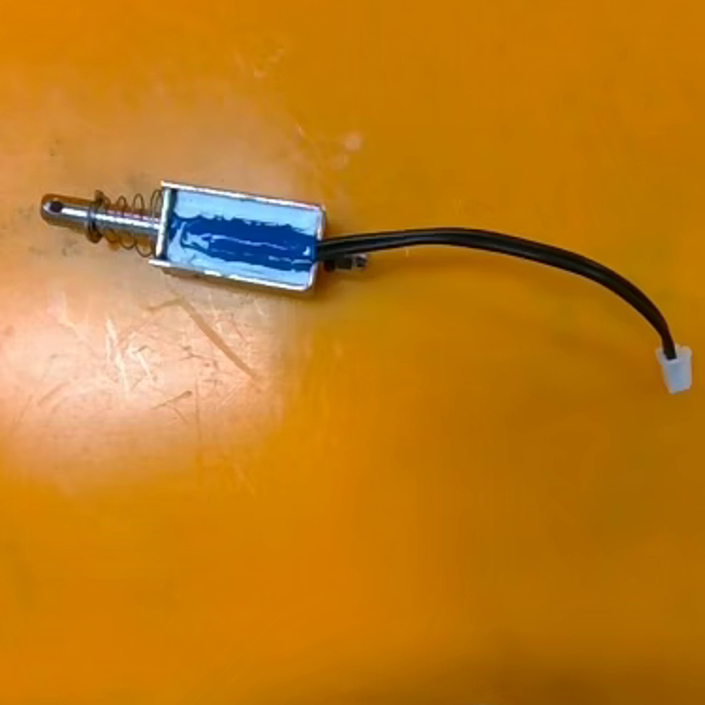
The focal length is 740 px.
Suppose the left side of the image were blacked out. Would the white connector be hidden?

No.

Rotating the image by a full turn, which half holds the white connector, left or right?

Right.

